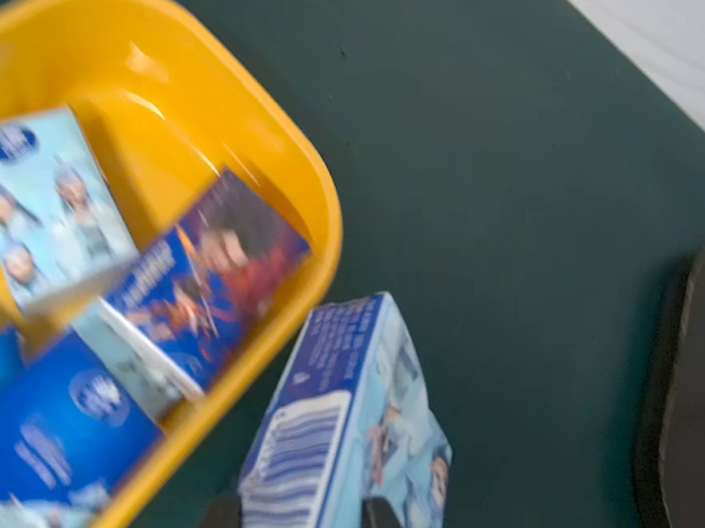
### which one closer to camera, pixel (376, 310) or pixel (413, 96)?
Pixel (376, 310).

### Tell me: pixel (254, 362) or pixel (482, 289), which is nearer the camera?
Pixel (254, 362).

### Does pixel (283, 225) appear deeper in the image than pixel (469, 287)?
No.

